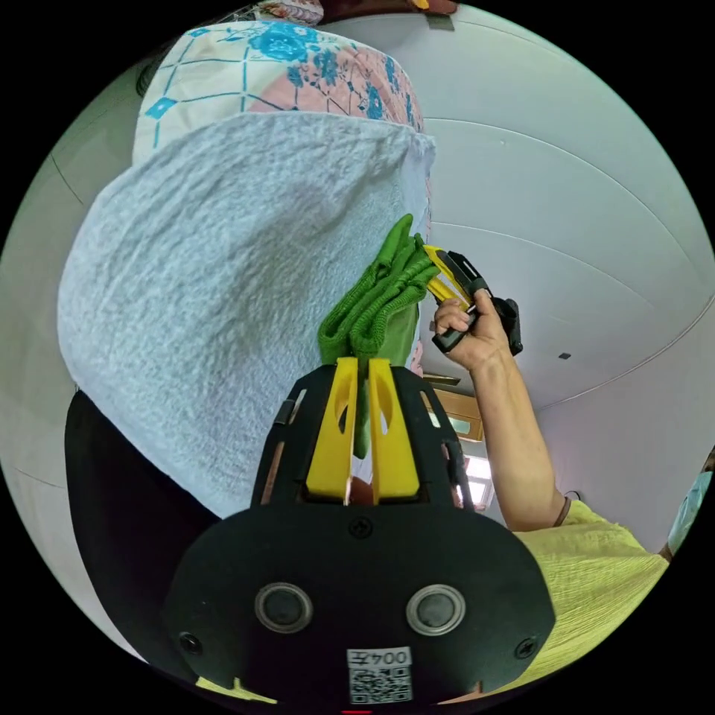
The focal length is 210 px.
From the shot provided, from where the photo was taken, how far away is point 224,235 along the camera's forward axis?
67mm

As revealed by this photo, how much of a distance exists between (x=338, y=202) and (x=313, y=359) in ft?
0.461

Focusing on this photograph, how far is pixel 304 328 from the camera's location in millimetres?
170

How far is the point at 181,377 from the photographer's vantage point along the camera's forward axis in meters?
0.074

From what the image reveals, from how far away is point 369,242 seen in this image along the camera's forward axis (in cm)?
25.4

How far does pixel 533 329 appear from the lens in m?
1.493

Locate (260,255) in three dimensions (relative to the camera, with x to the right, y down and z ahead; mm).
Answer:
(-48, -53, 88)

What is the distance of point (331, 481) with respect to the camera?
2.49 inches

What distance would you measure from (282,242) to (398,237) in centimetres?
29.2

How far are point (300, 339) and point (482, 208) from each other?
4.254 ft

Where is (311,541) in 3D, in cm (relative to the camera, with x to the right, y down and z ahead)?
(-1.2, 4.5, 4.2)

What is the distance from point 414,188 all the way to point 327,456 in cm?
66.3

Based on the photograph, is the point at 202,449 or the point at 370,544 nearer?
the point at 370,544

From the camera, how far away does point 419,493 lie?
0.203ft

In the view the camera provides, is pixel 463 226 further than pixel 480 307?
Yes

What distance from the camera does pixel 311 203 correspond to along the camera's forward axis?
0.107 metres

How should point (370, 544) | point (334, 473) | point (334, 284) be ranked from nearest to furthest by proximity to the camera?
point (370, 544)
point (334, 473)
point (334, 284)

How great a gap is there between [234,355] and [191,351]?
0.027 metres

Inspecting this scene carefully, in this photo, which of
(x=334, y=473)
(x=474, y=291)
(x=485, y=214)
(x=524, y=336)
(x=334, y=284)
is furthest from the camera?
(x=524, y=336)

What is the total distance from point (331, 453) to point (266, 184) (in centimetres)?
11.9

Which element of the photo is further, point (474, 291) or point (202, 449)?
point (474, 291)

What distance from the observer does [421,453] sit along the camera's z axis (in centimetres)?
7.1

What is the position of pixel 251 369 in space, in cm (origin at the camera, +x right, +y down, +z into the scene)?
(-6.6, 0.3, 11.9)
